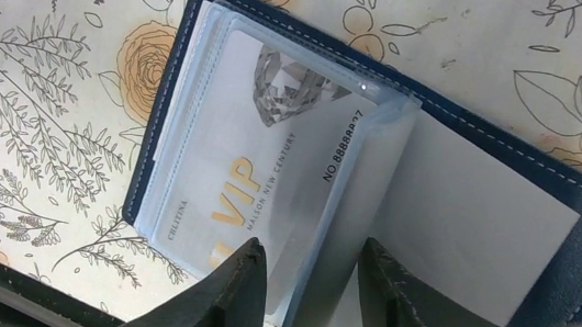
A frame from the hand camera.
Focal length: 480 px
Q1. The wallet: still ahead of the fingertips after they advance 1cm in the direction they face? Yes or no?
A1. Yes.

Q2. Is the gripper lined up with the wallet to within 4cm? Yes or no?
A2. Yes.

